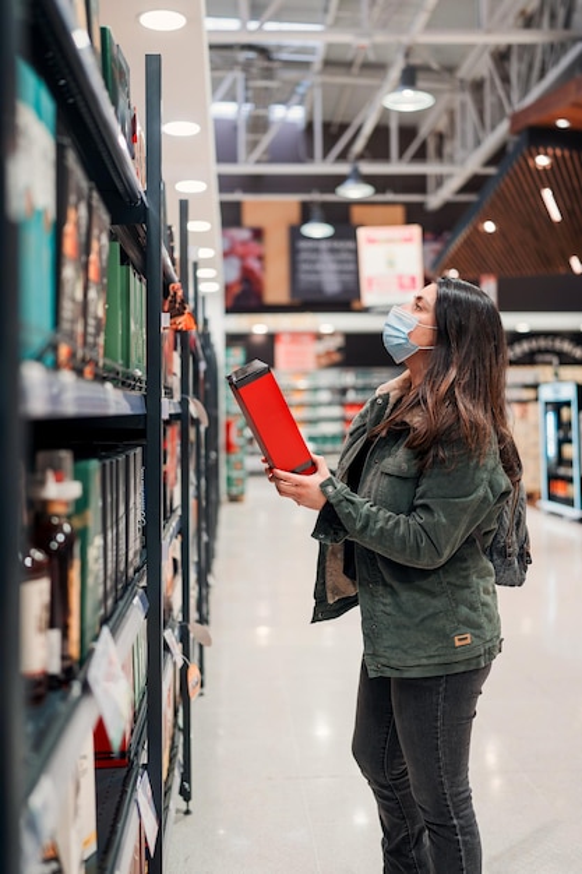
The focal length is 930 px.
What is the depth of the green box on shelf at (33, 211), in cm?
100.1
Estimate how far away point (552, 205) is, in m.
9.789
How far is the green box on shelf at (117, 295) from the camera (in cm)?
181.7
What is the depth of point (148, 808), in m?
1.915
